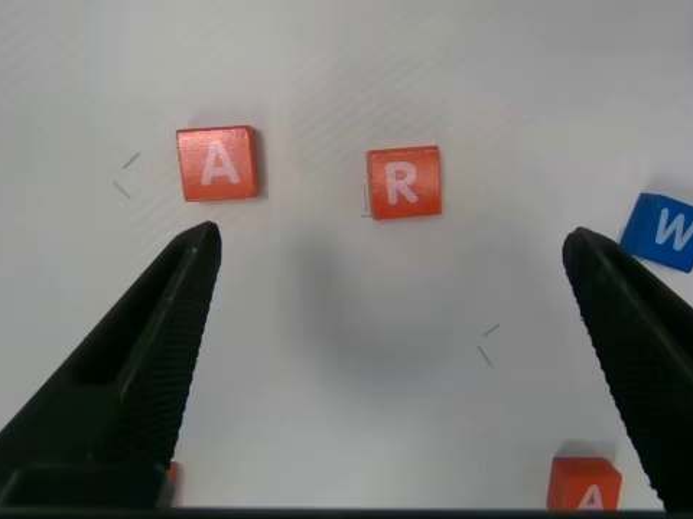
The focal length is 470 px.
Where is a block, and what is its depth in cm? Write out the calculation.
Pixel: (667, 229)
Edge pixels: (656, 261), (678, 201)
Size in the image = √((678 − 656)² + (261 − 201)²) = 64 px
Actual size ≈ 2.8 cm
Depth = focal length × actual size ÷ size in the image = 470 × 2.8 ÷ 64 = 20.6 cm
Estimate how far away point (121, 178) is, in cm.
20.3
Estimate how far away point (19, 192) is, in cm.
20.1
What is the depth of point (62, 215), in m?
0.20
